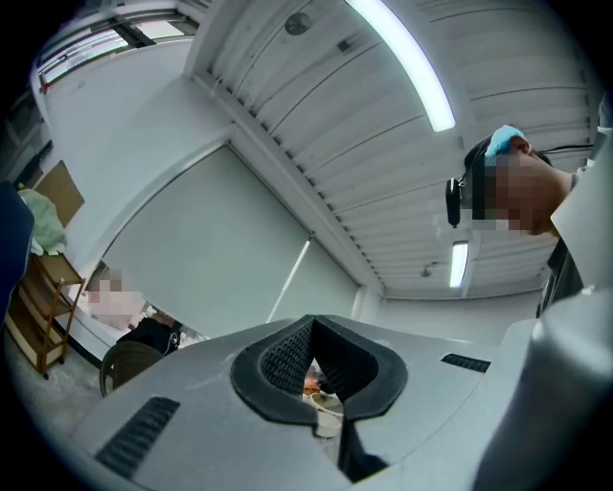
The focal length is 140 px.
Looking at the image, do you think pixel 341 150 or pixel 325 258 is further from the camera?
pixel 325 258

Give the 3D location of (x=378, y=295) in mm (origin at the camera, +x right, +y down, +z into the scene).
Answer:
(1724, 1267, 3287)

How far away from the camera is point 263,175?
1737 millimetres

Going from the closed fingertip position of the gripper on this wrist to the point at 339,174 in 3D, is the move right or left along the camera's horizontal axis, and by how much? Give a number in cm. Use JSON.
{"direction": "right", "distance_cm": 36.8}

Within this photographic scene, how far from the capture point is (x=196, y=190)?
1.207 meters

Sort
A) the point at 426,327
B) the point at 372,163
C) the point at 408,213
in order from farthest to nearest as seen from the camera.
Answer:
1. the point at 426,327
2. the point at 408,213
3. the point at 372,163

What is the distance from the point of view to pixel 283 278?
179.3 centimetres

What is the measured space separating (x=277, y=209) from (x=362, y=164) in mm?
1188

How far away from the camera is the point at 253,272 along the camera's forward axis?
1.540 meters

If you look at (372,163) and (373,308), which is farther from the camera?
(373,308)

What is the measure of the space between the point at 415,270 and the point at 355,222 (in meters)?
1.635

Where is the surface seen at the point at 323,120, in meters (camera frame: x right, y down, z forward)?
(0.146, -1.294, 1.233)

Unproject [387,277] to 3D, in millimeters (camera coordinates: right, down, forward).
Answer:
(1757, 739, 2990)

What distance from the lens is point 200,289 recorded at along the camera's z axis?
1.141 metres

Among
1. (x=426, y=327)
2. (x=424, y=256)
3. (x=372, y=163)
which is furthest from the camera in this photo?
(x=426, y=327)

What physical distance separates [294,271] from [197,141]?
1.885 metres

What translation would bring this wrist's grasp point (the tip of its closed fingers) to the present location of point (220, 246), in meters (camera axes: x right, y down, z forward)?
(-0.898, -0.031, 1.222)

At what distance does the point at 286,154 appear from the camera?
1705mm

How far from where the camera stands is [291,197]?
190.5cm

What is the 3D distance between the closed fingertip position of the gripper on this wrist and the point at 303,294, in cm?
198.5

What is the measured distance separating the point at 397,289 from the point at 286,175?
347.2 cm

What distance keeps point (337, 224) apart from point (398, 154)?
1296mm

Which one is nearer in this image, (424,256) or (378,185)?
(378,185)

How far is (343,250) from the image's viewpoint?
2416 millimetres

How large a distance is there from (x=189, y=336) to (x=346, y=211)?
2618 millimetres

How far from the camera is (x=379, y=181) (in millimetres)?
1539

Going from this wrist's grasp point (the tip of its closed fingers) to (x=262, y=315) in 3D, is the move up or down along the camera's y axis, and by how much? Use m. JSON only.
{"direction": "down", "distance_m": 0.754}
